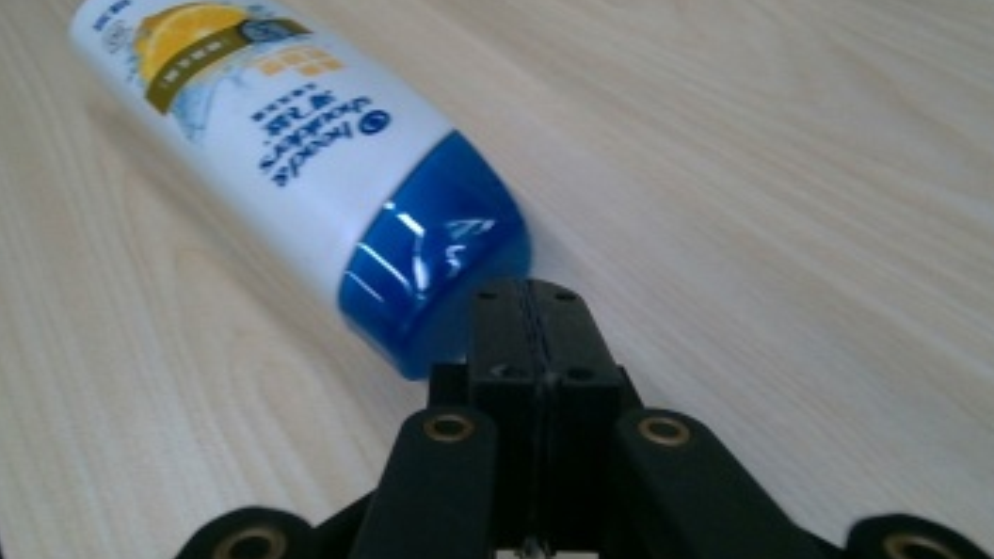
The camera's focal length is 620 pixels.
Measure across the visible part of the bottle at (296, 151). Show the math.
Real span ≈ 5.4 cm
Edges: (237, 213), (379, 67)
Apparent span = sqrt((379 - 237)^2 + (213 - 67)^2) = 204 px
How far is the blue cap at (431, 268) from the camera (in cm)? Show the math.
Real span ≈ 4.6 cm
Edges: (372, 343), (501, 182)
Apparent span = sqrt((501 - 372)^2 + (343 - 182)^2) = 206 px
Distance from the camera = focal length * real span / apparent span = 620 * 4.6 / 206 = 13.8 cm
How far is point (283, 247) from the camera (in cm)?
14.4
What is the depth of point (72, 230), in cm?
19.1
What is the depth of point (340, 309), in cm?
13.6
